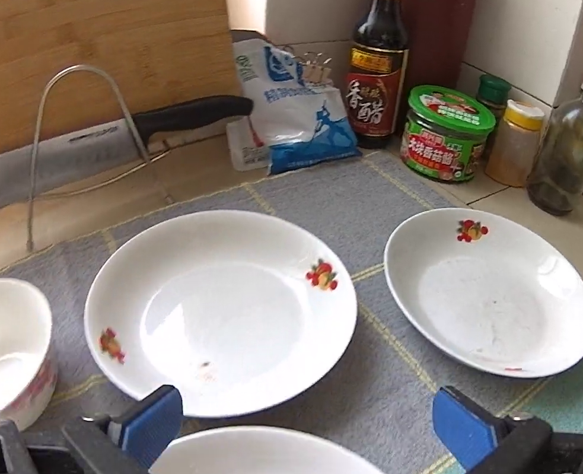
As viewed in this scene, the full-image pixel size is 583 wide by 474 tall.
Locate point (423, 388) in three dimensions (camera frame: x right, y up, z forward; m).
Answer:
(0.088, -0.100, 0.274)

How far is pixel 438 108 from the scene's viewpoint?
461 mm

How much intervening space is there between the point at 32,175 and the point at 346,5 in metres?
0.430

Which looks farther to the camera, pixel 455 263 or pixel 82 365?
pixel 455 263

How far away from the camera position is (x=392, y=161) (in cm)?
50.9

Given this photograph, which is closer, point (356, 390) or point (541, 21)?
point (356, 390)

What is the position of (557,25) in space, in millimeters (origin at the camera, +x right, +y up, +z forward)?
(307, 261, 411)

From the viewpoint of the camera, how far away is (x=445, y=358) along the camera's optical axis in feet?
0.966

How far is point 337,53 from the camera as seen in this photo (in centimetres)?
56.6

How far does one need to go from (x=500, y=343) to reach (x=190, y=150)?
1.293 ft

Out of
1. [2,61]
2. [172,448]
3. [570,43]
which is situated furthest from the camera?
[570,43]

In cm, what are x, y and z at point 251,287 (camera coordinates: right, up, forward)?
(-3.0, -3.8, 33.0)

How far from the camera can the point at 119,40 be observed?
36.3cm

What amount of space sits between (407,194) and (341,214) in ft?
0.281

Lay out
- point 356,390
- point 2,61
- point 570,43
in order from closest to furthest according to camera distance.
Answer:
point 356,390 < point 2,61 < point 570,43

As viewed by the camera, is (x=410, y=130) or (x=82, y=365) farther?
(x=410, y=130)

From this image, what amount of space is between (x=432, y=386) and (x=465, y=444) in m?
0.180

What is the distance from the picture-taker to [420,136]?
18.52 inches

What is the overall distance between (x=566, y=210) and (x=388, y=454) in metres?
0.379

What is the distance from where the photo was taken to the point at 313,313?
308 millimetres

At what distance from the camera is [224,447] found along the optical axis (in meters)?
0.208

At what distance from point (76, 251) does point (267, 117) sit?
0.782 ft

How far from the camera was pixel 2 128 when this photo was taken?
12.63 inches
